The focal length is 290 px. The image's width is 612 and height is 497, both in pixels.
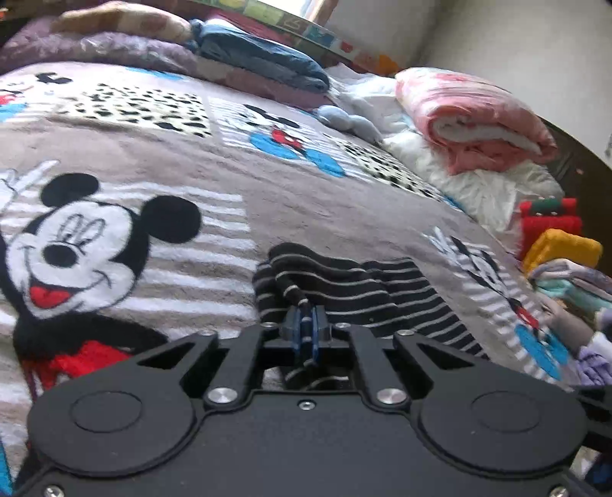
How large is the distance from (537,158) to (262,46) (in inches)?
42.68

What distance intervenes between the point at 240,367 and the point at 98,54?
3.409 ft

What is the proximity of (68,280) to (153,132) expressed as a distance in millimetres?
280

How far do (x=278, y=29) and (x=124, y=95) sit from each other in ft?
3.553

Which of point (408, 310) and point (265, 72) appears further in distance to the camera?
point (265, 72)

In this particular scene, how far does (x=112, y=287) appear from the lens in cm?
14.3

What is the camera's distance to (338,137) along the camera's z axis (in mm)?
787

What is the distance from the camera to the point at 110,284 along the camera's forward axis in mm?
144

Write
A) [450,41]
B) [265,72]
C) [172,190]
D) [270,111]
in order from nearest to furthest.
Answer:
1. [172,190]
2. [270,111]
3. [265,72]
4. [450,41]

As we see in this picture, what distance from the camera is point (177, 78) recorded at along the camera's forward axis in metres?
0.673

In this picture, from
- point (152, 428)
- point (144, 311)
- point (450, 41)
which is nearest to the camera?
point (152, 428)

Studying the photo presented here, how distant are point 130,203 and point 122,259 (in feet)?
0.228

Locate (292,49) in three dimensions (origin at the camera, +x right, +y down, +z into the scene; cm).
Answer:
(-6.3, -79.8, 96.4)

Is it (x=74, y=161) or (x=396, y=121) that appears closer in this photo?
(x=74, y=161)

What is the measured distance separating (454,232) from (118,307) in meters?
0.600

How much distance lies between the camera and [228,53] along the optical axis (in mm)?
802

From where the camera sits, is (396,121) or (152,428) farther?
(396,121)

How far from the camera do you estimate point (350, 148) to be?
28.37 inches

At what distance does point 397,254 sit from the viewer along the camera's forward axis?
1.128 feet

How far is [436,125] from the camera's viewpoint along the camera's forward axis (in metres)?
0.765

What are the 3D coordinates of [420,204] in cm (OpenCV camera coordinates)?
(24.3, -9.0, 58.4)

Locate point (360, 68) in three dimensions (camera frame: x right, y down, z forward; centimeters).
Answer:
(31.4, -105.5, 144.1)

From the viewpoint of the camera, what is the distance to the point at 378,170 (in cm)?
65.6
